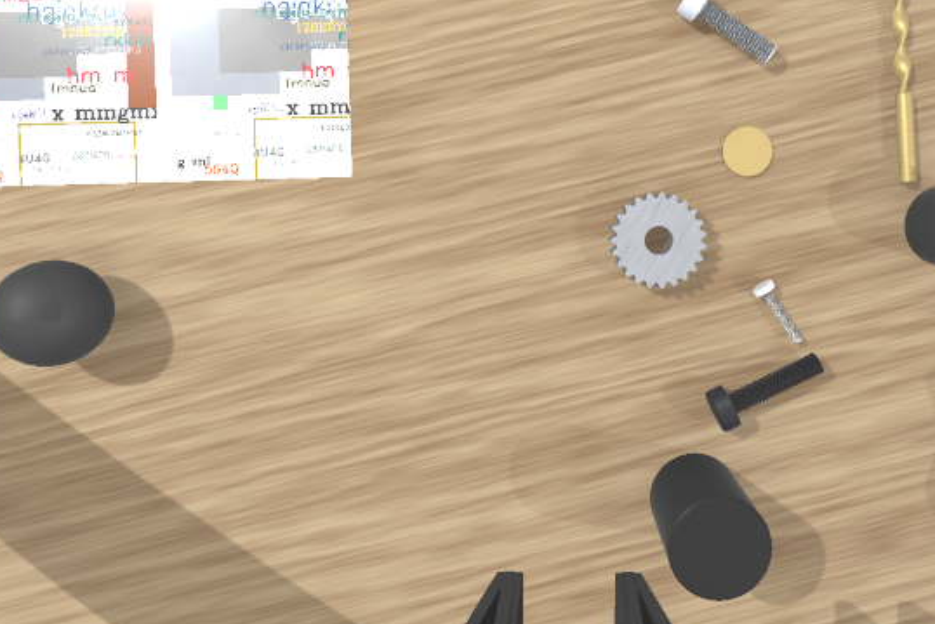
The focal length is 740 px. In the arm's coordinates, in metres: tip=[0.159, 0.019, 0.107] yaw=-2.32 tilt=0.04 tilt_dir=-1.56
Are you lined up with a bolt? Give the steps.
Bolt: pixel (760, 390)
Going straight down, the gripper lands at: (558, 394)
Offset right in the picture ≈ 0.087 m
Offset up in the picture ≈ 0.005 m
Picture right, in the arm's axes = (cos(yaw), sin(yaw)) = (cos(-2.32), sin(-2.32)) = (-0.681, -0.732)
Picture up, in the arm's axes = (-sin(yaw), cos(yaw)) = (0.732, -0.681)
Move = offset right × picture right + offset up × picture up = 0.087 × (-0.681, -0.732) + 0.005 × (0.732, -0.681) = (-0.056, -0.067) m
New position = tip + move = (0.159, 0.019) + (-0.056, -0.067) = (0.103, -0.048) m
Length of the move = √((-0.056)² + (-0.067)²) = 0.087 m
Lined up (within 0.02 m)? 0.087 ≥ 0.02, so no
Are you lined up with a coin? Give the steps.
Coin: pixel (746, 152)
Going straight down, the gripper lands at: (558, 394)
Offset right in the picture ≈ 0.083 m
Offset up in the picture ≈ 0.107 m
Picture right, in the arm's axes = (cos(yaw), sin(yaw)) = (cos(-2.32), sin(-2.32)) = (-0.681, -0.732)
Picture up, in the arm's axes = (-sin(yaw), cos(yaw)) = (0.732, -0.681)
Move = offset right × picture right + offset up × picture up = 0.083 × (-0.681, -0.732) + 0.107 × (0.732, -0.681) = (0.022, -0.134) m
New position = tip + move = (0.159, 0.019) + (0.022, -0.134) = (0.181, -0.115) m
Length of the move = √(0.022² + (-0.134)²) = 0.136 m
Lined up (within 0.02 m)? 0.136 ≥ 0.02, so no
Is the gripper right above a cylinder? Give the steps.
Cylinder: pixel (709, 529)
Going straight down, the gripper lands at: (558, 394)
Offset right in the picture ≈ 0.057 m
Offset up in the picture ≈ -0.039 m
Picture right, in the arm's axes = (cos(yaw), sin(yaw)) = (cos(-2.32), sin(-2.32)) = (-0.681, -0.732)
Picture up, in the arm's axes = (-sin(yaw), cos(yaw)) = (0.732, -0.681)
Move = offset right × picture right + offset up × picture up = 0.057 × (-0.681, -0.732) + (-0.039) × (0.732, -0.681) = (-0.067, -0.015) m
New position = tip + move = (0.159, 0.019) + (-0.067, -0.015) = (0.092, 0.004) m
Length of the move = √((-0.067)² + (-0.015)²) = 0.069 m
Lined up (within 0.02 m)? 0.069 ≥ 0.02, so no
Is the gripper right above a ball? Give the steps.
Ball: pixel (49, 313)
Going straight down, the gripper lands at: (558, 394)
Offset right in the picture ≈ -0.194 m
Offset up in the picture ≈ 0.041 m
Picture right, in the arm's axes = (cos(yaw), sin(yaw)) = (cos(-2.32), sin(-2.32)) = (-0.681, -0.732)
Picture up, in the arm's axes = (-sin(yaw), cos(yaw)) = (0.732, -0.681)
Move = offset right × picture right + offset up × picture up = -0.194 × (-0.681, -0.732) + 0.041 × (0.732, -0.681) = (0.162, 0.114) m
New position = tip + move = (0.159, 0.019) + (0.162, 0.114) = (0.321, 0.133) m
Length of the move = √(0.162² + 0.114²) = 0.198 m
Lined up (within 0.02 m)? 0.198 ≥ 0.02, so no
